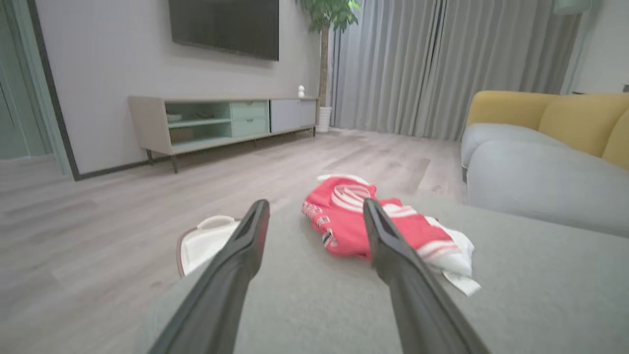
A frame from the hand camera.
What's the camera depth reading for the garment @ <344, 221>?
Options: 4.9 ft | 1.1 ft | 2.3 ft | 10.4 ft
1.1 ft
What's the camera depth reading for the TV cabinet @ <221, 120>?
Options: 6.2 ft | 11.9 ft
6.2 ft
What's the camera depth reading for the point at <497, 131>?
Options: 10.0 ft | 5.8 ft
5.8 ft
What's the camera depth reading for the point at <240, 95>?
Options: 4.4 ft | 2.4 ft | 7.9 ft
7.9 ft
